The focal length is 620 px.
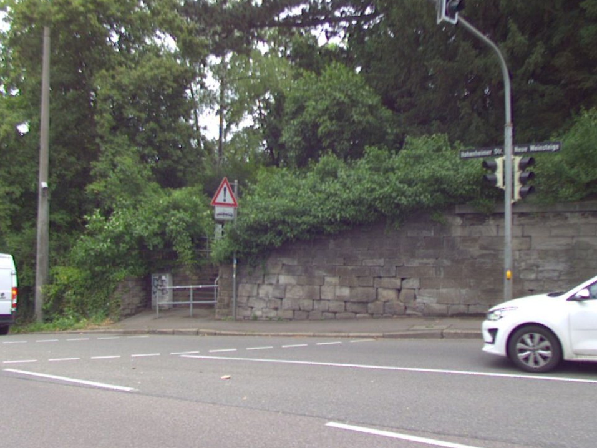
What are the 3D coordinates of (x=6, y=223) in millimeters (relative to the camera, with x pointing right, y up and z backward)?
(-10510, 28, -21940)

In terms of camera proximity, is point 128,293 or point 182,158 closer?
point 128,293

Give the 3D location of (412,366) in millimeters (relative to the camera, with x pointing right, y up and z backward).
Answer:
(1678, -2062, -9232)

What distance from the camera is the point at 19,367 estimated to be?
10.2 metres

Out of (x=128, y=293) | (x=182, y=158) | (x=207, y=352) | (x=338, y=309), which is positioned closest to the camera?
(x=207, y=352)

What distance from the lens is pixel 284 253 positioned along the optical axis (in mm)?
15619

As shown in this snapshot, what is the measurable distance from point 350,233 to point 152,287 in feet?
26.2

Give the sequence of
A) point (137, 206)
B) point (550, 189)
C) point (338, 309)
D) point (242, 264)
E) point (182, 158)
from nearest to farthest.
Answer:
point (550, 189) → point (338, 309) → point (242, 264) → point (137, 206) → point (182, 158)

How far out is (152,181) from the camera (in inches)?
893

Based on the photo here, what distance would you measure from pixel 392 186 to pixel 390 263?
1722 mm

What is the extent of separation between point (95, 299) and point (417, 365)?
1287 cm

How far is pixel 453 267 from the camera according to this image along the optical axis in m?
14.1

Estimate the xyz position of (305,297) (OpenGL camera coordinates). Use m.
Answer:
(0.17, -1.76, -15.17)

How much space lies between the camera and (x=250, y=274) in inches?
634

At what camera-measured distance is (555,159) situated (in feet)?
42.9

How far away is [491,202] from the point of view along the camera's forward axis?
14.0 metres

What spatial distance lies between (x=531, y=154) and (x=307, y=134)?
6540 mm

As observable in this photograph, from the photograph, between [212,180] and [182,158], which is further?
[212,180]

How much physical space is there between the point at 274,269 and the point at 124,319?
590 cm

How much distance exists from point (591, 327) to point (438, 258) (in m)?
6.38

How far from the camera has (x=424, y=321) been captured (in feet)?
45.7

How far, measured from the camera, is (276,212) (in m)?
15.2

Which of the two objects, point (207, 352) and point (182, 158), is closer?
point (207, 352)
